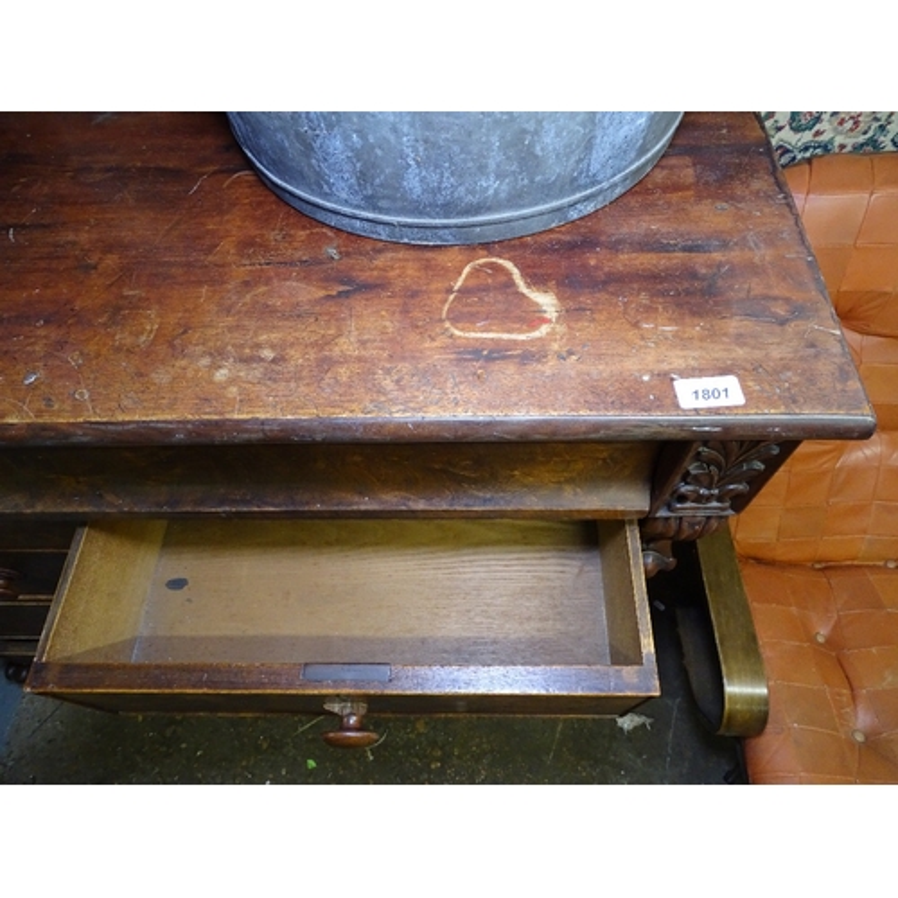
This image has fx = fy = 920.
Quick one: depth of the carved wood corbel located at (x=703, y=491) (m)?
Maybe 0.692 meters.
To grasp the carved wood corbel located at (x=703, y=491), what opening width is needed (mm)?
The carved wood corbel located at (x=703, y=491): about 71 millimeters.
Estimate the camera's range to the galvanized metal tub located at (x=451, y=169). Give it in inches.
24.3 inches.
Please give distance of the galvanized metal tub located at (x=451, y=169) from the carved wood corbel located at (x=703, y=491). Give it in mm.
Just about 299 millimeters.
